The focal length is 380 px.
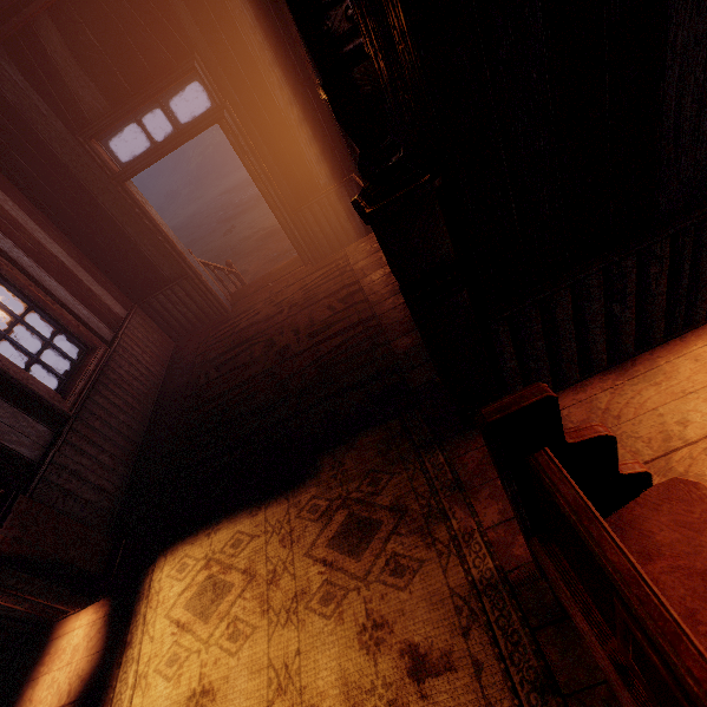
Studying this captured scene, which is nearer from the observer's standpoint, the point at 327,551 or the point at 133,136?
the point at 327,551

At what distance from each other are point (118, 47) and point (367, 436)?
4.93m

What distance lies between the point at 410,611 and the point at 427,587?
0.15 meters

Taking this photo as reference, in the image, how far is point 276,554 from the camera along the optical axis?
2.56 metres

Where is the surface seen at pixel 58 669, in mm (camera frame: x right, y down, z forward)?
(-2192, 2349, 2706)

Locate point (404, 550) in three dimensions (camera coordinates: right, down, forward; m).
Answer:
(0.30, 1.17, 2.21)

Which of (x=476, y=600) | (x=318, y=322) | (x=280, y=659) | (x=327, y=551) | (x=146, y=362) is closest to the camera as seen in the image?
(x=476, y=600)

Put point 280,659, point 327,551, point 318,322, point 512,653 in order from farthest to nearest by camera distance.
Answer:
point 318,322 → point 327,551 → point 280,659 → point 512,653

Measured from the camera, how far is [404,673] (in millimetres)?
1802

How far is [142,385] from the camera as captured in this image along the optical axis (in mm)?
4979

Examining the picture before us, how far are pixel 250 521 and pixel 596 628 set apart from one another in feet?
7.52

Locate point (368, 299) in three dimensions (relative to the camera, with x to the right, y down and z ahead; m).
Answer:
(0.18, -0.64, 4.48)

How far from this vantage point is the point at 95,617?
2901mm

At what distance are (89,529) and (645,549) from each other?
3614mm

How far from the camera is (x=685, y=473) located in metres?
1.92

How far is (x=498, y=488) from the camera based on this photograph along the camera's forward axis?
7.45ft

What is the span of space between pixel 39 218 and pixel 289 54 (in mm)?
3706

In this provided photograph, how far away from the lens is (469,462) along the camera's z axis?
2472mm

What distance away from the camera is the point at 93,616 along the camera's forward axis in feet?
9.56

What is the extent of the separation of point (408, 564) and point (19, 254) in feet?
16.8

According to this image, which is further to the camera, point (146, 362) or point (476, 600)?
point (146, 362)

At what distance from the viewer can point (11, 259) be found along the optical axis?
13.4 ft

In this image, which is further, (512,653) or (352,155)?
(352,155)
